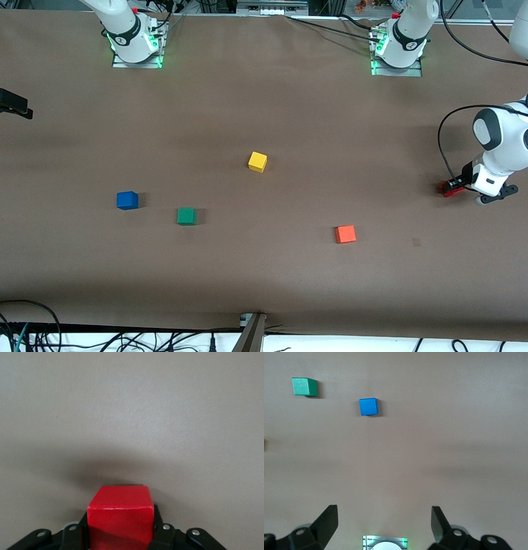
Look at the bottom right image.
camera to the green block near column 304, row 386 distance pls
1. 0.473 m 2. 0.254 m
1
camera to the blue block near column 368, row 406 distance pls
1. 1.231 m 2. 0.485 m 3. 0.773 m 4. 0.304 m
2
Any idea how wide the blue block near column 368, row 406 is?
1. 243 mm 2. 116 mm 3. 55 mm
3
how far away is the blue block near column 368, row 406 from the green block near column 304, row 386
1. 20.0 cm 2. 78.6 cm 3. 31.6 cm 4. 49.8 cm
1
